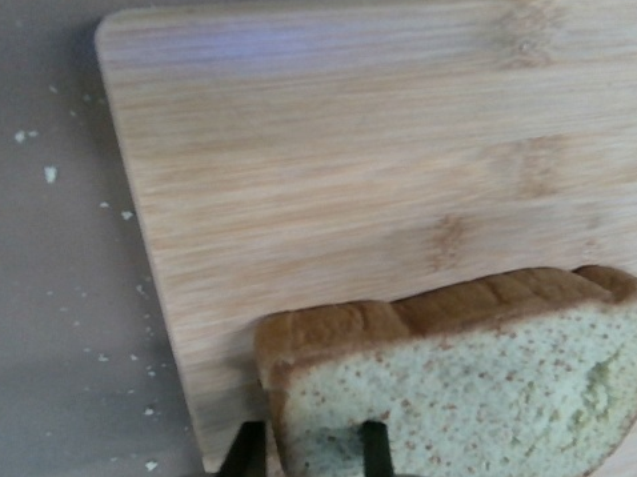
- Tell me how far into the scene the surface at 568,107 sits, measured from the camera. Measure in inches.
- Approx. 5.5in
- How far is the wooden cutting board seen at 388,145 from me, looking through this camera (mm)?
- Approx. 131mm
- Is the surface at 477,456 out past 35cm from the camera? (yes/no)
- No
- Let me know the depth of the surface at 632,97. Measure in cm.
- Approx. 14.4cm
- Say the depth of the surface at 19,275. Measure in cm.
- Approx. 13.4cm
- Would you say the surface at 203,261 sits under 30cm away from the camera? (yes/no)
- Yes
